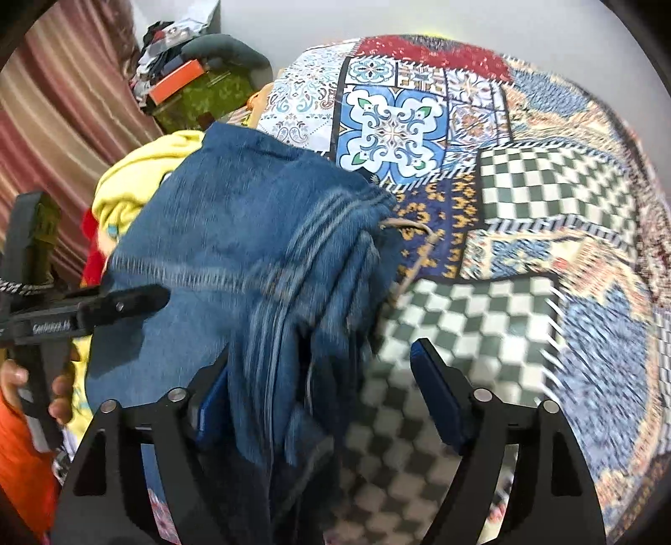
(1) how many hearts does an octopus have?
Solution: three hearts
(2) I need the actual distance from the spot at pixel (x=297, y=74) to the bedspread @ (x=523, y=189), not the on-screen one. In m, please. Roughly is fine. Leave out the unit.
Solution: 0.29
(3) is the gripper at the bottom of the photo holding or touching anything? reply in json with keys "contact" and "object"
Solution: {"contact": true, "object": "blue denim clothing"}
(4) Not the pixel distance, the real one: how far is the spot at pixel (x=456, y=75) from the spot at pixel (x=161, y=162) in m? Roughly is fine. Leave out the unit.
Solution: 0.38
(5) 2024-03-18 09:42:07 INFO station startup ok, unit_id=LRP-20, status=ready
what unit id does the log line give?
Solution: the unit id in the log line is LRP-20.
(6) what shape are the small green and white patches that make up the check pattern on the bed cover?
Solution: small squares
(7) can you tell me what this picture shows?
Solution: a black gripper is at a bundle of blue denim on a colourful patchwork-patterned bed cover, with more clothes piled behind it, a striped curtain, and a hand on another black device at the left.
